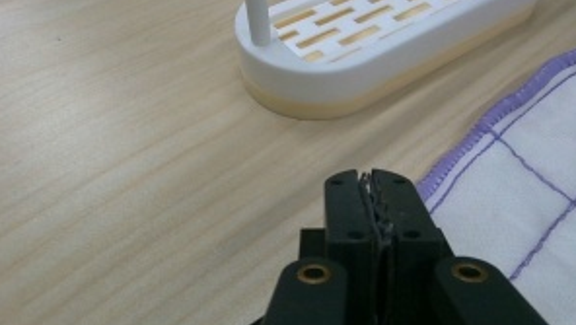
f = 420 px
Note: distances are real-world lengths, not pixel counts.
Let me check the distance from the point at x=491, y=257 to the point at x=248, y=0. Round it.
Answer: 12 centimetres
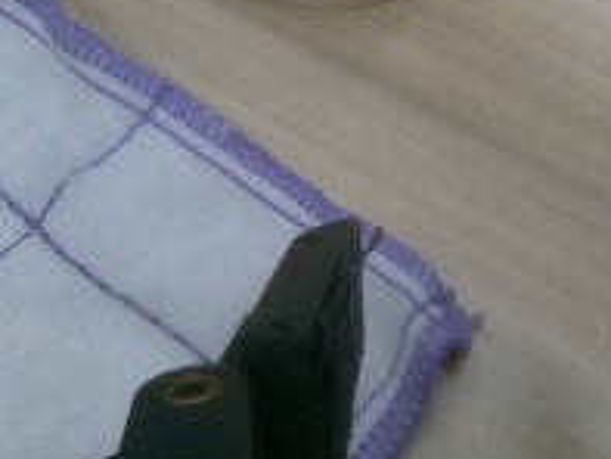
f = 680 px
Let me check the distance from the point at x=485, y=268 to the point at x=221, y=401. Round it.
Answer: 9 centimetres
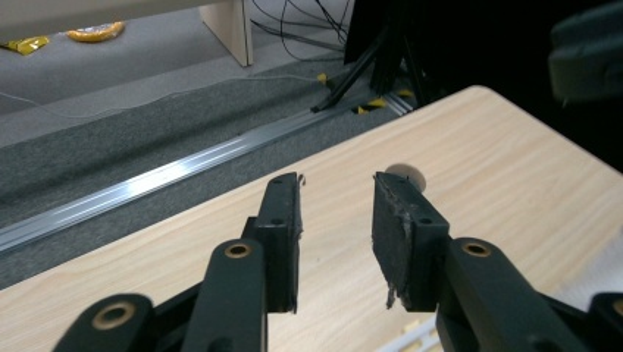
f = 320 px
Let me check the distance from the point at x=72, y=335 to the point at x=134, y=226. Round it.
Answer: 107 centimetres
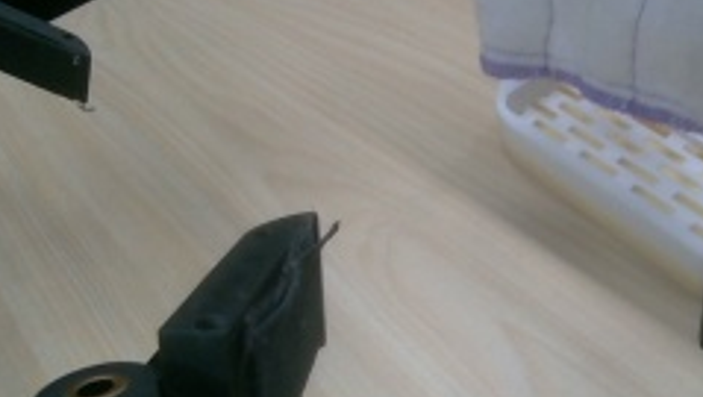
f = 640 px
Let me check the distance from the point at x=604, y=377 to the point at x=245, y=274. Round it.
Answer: 19 centimetres
